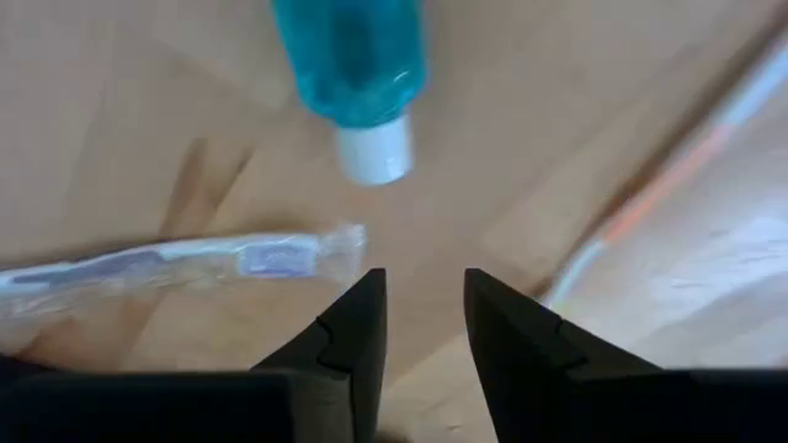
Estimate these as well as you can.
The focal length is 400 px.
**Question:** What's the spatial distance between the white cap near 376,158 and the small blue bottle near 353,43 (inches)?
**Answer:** 1.3

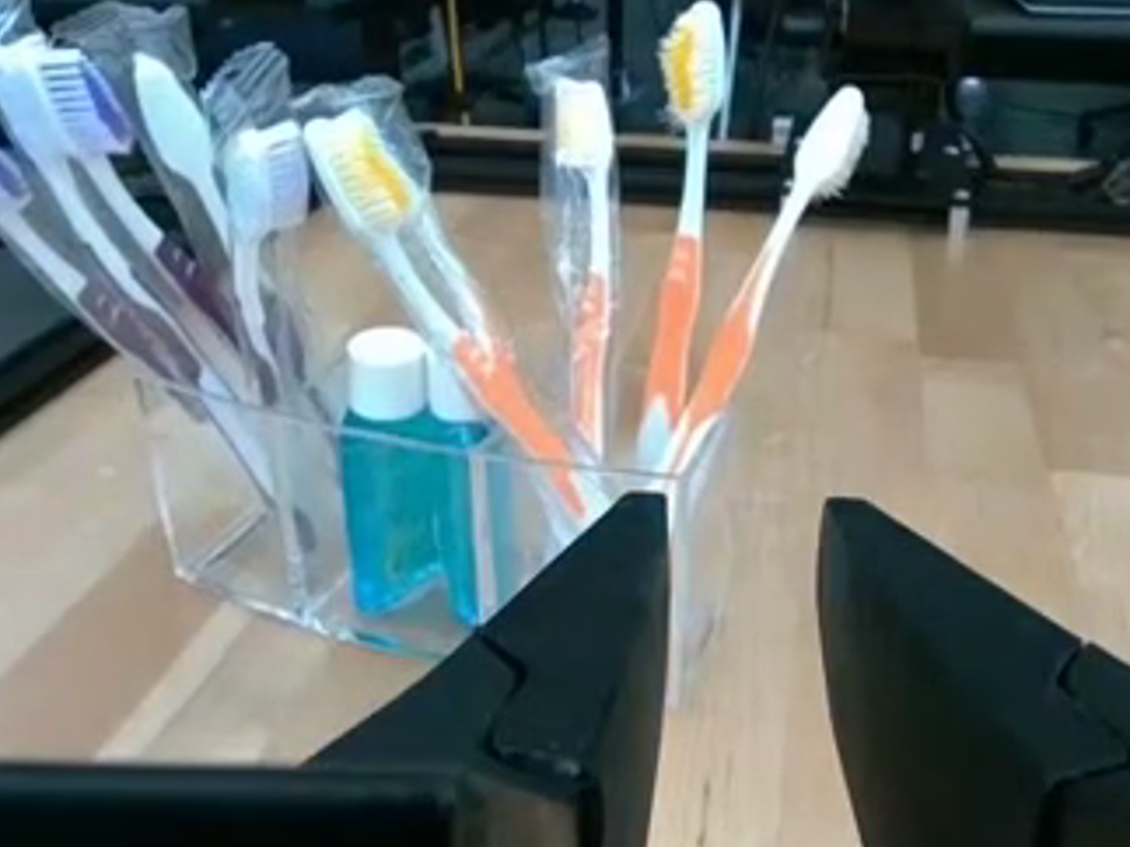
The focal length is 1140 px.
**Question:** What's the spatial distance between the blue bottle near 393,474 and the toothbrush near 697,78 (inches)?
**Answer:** 5.7

